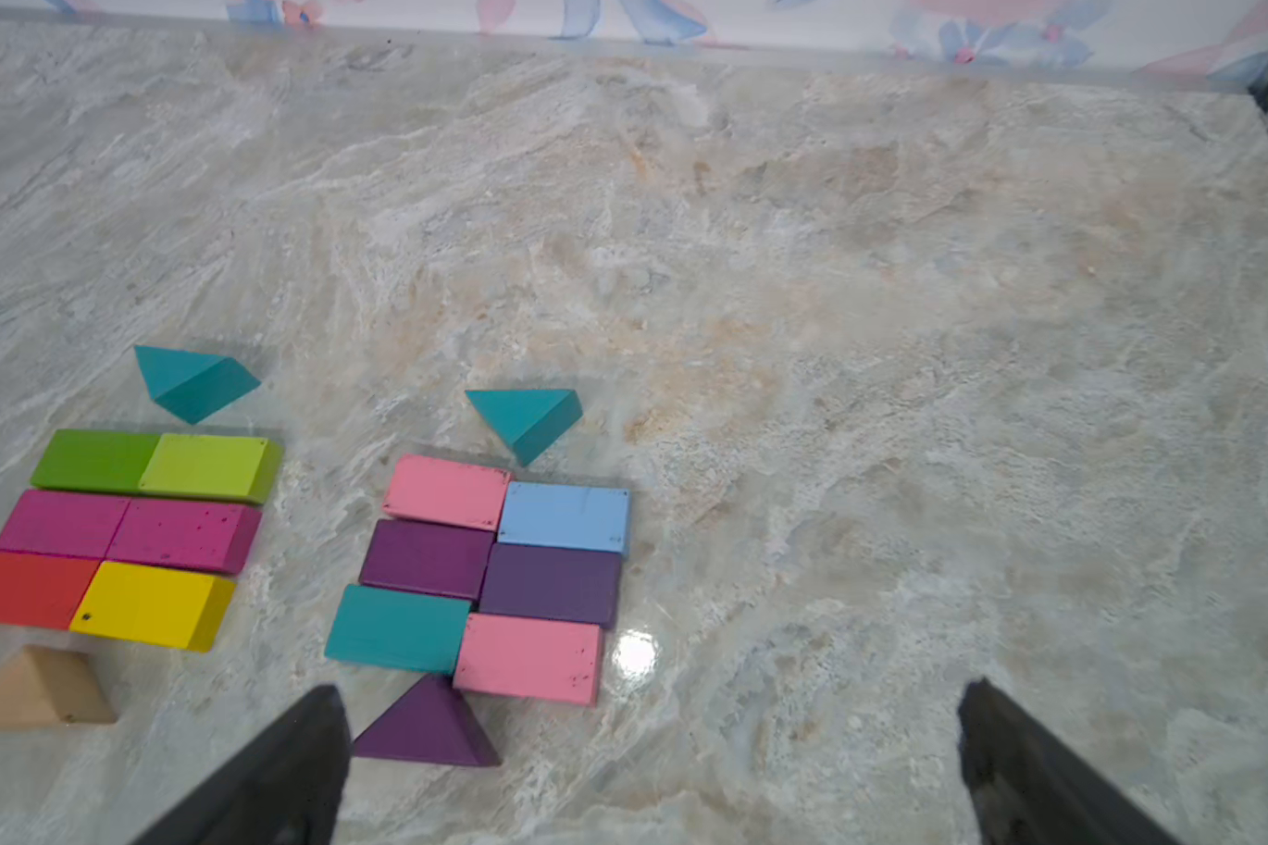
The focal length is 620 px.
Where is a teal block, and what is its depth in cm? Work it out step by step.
Position in the image: (397, 629)
Edge pixels: (335, 621), (462, 639)
Span in the image = √((462 − 335)² + (639 − 621)²) = 128 px
True span ≈ 6.0 cm
Distance from the camera = focal length × true span ÷ span in the image = 620 × 6.0 ÷ 128 = 29.1 cm
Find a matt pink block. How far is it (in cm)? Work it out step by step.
Position in the image: (520, 656)
Edge pixels: (460, 649), (600, 666)
Span in the image = √((600 − 460)² + (666 − 649)²) = 141 px
True span ≈ 6.3 cm
Distance from the camera = focal length × true span ÷ span in the image = 620 × 6.3 ÷ 141 = 27.7 cm
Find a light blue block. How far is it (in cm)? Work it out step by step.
Position in the image: (576, 517)
Edge pixels: (503, 511), (627, 522)
Span in the image = √((627 − 503)² + (522 − 511)²) = 124 px
True span ≈ 6.1 cm
Distance from the camera = focal length × true span ÷ span in the image = 620 × 6.1 ÷ 124 = 30.5 cm
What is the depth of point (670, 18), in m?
0.494
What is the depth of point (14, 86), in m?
0.491
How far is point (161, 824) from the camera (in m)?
0.068
